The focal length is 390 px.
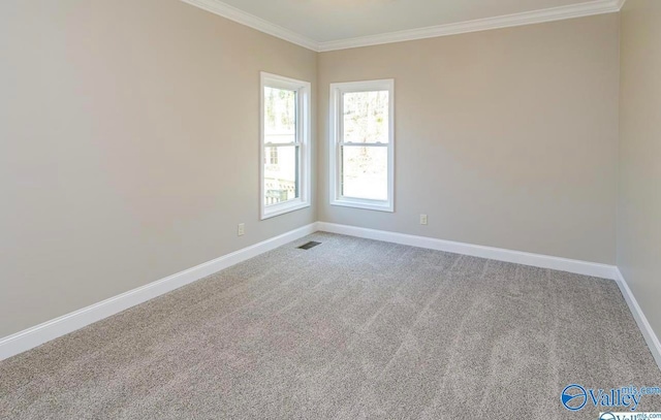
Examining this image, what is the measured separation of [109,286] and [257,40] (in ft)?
9.39

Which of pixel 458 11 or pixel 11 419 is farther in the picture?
pixel 458 11

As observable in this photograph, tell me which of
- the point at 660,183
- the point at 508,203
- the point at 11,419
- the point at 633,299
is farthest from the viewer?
the point at 508,203

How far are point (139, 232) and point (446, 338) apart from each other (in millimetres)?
2493

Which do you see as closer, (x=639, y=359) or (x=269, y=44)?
(x=639, y=359)

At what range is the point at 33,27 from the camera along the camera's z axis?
7.77 feet

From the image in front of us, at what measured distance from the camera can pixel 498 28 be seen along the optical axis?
4023 mm

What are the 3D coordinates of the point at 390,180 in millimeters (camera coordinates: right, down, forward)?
(771, -382, 4934)

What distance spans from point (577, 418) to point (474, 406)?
0.47 meters

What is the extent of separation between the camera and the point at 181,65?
3357mm

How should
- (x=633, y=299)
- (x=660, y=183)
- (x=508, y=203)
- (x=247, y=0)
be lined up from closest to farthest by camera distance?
(x=660, y=183), (x=633, y=299), (x=247, y=0), (x=508, y=203)

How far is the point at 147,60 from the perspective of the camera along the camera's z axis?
10.1 feet

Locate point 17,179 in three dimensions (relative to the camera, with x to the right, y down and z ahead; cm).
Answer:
(-192, -19, 237)

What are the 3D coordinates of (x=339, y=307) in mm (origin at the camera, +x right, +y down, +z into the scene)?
(71, 780, 3109)

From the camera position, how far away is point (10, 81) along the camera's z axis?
2295 millimetres

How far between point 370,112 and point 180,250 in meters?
2.95

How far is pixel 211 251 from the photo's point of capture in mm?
3865

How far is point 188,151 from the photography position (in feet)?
11.5

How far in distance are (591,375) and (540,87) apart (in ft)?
9.24

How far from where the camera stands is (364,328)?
276 centimetres

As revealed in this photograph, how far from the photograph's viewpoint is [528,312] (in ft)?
9.88

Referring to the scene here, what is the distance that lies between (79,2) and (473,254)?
4263mm

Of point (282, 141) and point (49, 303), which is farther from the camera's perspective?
point (282, 141)
